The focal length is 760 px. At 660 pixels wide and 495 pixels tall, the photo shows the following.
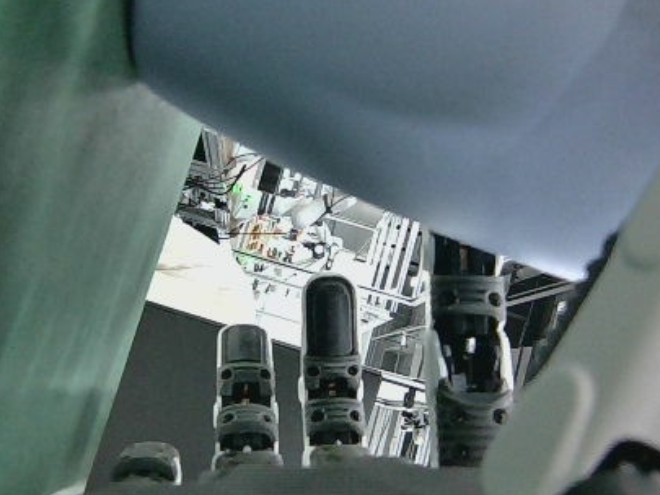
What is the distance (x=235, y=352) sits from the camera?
237mm

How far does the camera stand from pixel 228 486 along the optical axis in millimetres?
100

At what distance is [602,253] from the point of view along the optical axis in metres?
0.076

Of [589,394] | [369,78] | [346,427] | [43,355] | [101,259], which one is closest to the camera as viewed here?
[589,394]

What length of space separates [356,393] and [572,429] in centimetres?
16.7

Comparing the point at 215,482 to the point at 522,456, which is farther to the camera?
the point at 215,482

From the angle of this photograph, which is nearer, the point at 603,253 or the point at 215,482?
the point at 603,253

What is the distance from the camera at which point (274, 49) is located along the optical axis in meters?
0.098

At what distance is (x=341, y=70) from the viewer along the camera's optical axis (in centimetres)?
9.7

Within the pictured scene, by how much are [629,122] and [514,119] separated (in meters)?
0.013

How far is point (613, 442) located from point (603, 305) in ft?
0.040

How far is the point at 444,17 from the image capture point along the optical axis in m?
0.091

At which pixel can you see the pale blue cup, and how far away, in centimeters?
[409,39], 9.2 centimeters

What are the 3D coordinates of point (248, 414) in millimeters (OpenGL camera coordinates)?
(-24, -49, -220)

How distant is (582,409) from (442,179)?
0.044 m

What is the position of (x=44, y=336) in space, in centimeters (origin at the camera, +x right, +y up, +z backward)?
(-4.5, -1.4, -11.6)

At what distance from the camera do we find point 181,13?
9.9 centimetres

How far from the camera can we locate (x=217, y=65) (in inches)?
4.05
